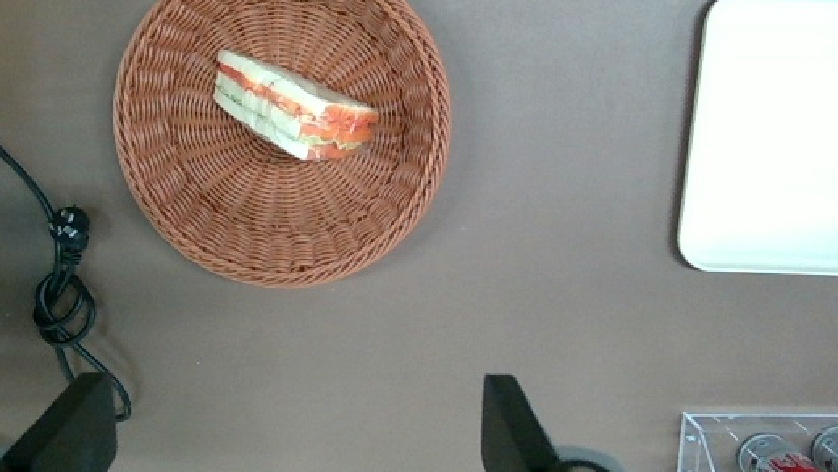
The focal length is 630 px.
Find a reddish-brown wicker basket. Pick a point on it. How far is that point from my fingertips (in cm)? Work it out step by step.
Where the fingertips would meet: at (303, 383), depth ≈ 16.3 cm
Reddish-brown wicker basket: at (268, 219), depth ≈ 59.8 cm
Forward = object depth − fingertip depth = 59.8 − 16.3 = 43.5 cm
Right of the fingertips ≈ -6.5 cm
Down from the fingertips ≈ -1.8 cm
Distance = √(forward² + right² + down²) = √(43.5² + (-6.5)² + (-1.8)²) = 44.0 cm
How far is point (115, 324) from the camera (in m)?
0.63
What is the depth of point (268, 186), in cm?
59.2
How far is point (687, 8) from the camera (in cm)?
56.9
